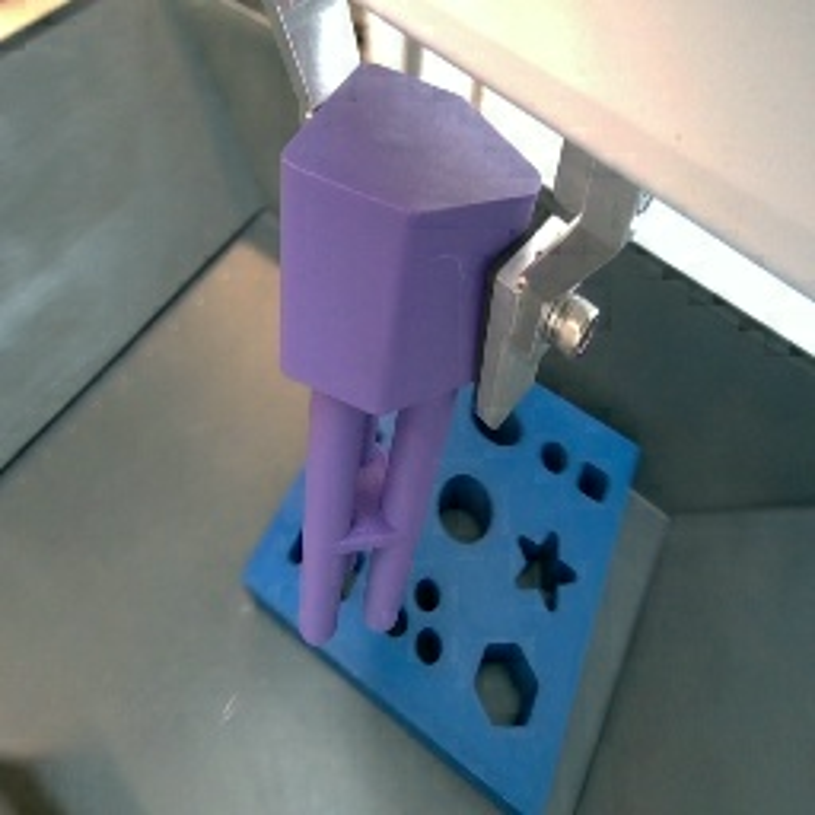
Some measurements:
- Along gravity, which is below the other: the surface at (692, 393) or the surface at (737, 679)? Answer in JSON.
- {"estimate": "surface at (737, 679)"}
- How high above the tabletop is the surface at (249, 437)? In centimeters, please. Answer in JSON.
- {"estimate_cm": 0.0}
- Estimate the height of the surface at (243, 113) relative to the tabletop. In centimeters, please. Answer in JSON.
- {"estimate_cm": 7.1}
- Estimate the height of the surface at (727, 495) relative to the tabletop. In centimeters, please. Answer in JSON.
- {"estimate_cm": 4.2}
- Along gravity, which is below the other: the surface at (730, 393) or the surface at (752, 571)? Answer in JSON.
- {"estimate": "surface at (752, 571)"}
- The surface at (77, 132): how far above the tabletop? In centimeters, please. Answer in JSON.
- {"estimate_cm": 10.0}
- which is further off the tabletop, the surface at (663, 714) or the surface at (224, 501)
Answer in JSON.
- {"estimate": "surface at (663, 714)"}
